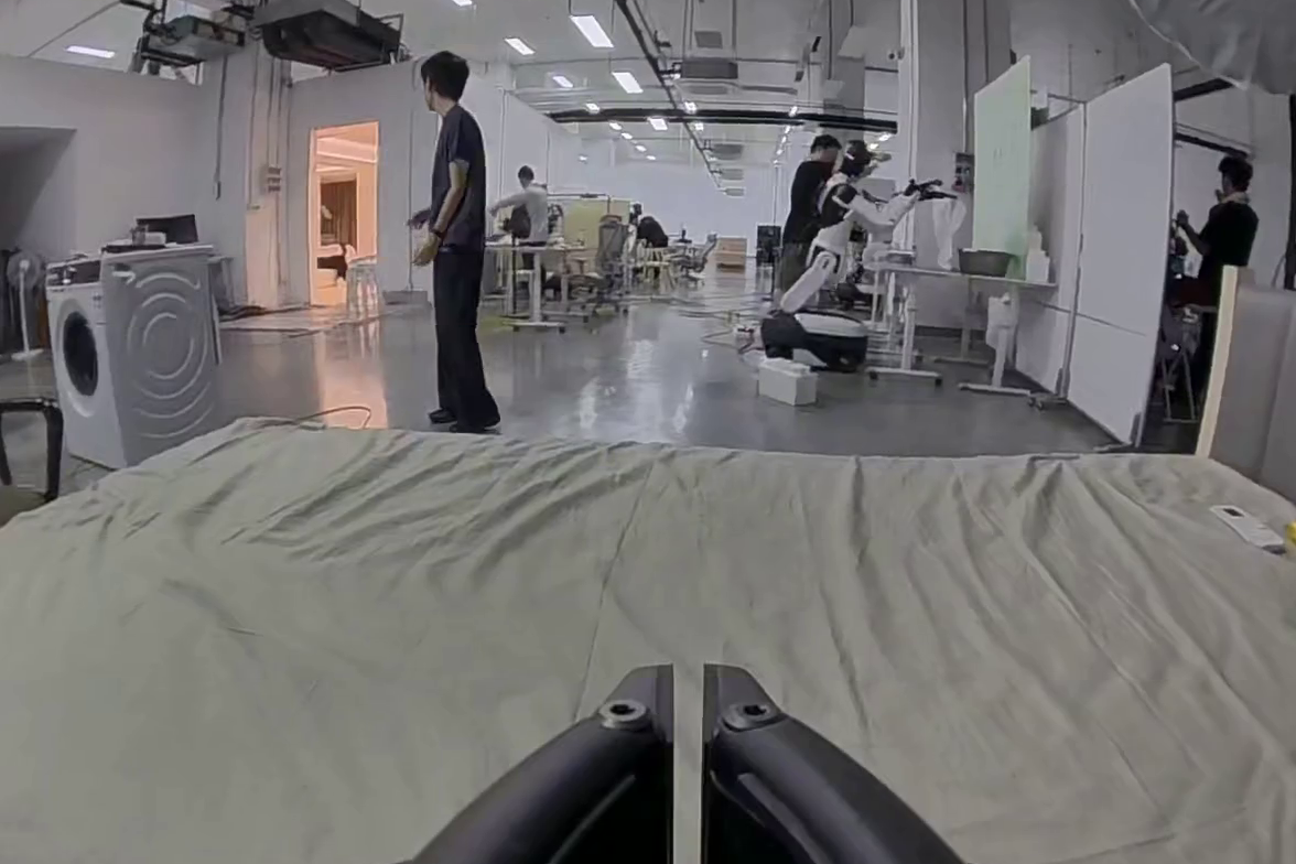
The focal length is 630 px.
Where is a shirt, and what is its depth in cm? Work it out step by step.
Pixel: (813, 175)
Edges: (794, 244), (817, 159)
Size in the image = √((817 - 794)² + (244 - 159)²) = 88 px
Real size ≈ 61.0 cm
Depth = focal length × real size / size in the image = 630 × 61.0 / 88 = 436.7 cm
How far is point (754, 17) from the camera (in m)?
7.124
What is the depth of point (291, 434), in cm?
100.2
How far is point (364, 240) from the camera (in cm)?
682.1
